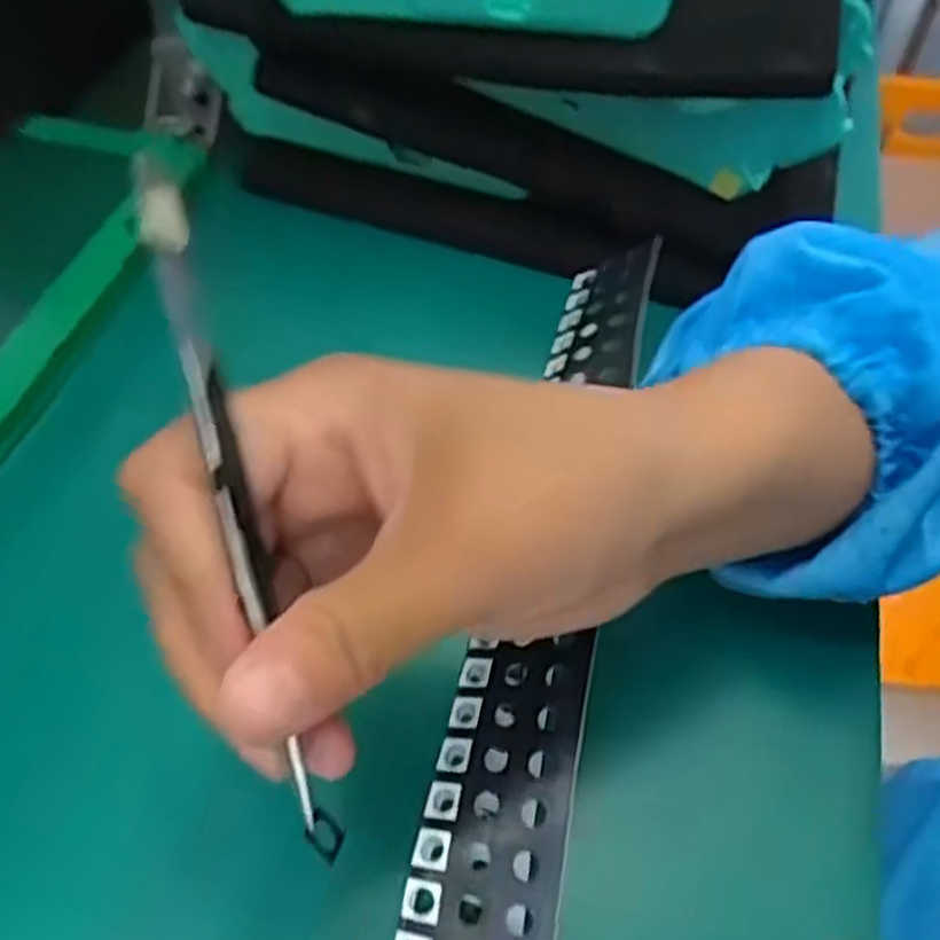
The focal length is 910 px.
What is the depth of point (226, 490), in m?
0.168
